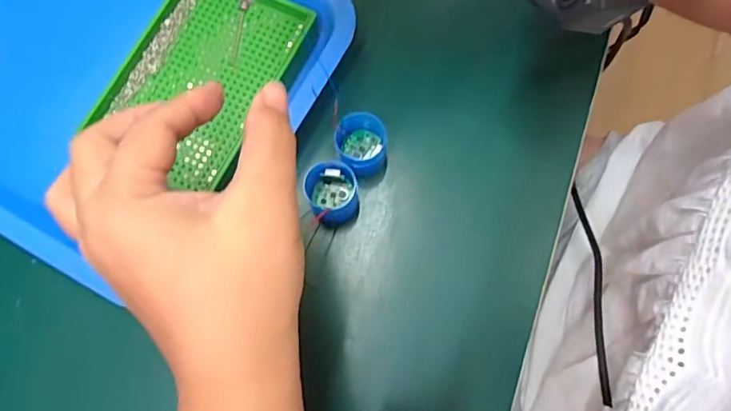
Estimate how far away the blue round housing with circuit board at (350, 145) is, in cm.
31.5
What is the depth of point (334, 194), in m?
0.299
